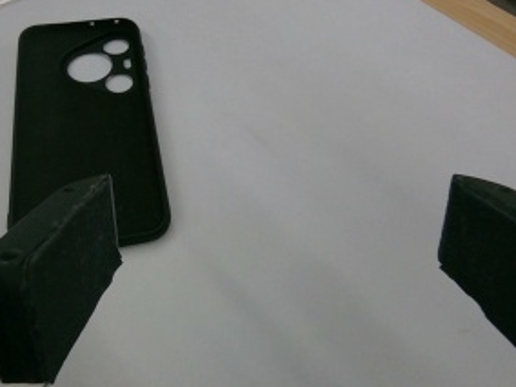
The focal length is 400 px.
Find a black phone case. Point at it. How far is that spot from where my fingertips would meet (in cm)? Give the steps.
Where the fingertips would meet: at (274, 192), depth: about 11.2 cm
Black phone case: at (84, 128), depth: about 23.6 cm
Ahead = object depth - fingertip depth = 23.6 - 11.2 = 12.4 cm
Right of the fingertips: about -10.4 cm
Down from the fingertips: about -3.1 cm
Straight-line distance = sqrt(ahead^2 + right^2 + down^2) = sqrt(12.4^2 + (-10.4)^2 + (-3.1)^2) = 16.5 cm
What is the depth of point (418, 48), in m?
0.309
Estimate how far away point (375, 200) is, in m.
0.229
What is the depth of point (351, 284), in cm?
20.0
